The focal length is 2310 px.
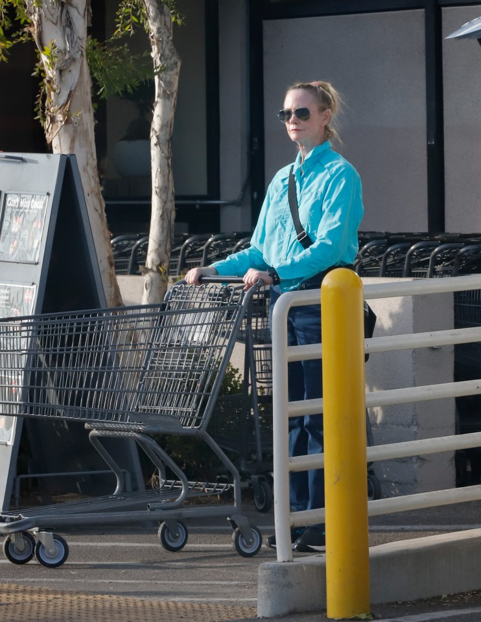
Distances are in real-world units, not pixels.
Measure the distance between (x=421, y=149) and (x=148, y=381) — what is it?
1209cm

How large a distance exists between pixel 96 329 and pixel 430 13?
11.0 metres

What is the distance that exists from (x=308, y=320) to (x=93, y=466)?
329cm

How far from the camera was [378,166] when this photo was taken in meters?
23.3

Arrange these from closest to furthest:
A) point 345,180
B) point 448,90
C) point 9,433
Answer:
point 345,180 < point 9,433 < point 448,90

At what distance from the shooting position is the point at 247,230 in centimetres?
2342

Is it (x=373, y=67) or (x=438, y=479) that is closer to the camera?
(x=438, y=479)

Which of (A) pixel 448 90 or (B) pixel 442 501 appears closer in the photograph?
(B) pixel 442 501

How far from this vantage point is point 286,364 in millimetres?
7852

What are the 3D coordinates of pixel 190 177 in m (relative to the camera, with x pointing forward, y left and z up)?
(24.59, 0.53, 1.42)

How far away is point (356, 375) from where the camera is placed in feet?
24.8

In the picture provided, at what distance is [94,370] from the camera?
1080 centimetres

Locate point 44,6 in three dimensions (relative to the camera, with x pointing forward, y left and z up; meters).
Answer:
(12.95, 1.10, 1.71)

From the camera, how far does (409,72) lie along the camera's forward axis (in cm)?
2272

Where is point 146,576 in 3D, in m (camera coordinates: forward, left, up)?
(9.95, 0.40, -1.14)

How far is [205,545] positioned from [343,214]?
2.31 m

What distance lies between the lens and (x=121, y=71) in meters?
14.8

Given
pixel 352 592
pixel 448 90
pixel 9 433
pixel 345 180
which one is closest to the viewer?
pixel 352 592

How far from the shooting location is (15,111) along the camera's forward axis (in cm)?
2589

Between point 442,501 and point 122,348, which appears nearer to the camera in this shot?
point 442,501

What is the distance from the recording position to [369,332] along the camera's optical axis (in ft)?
32.9

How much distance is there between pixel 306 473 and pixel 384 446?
1973mm

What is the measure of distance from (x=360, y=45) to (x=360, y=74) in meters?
0.31
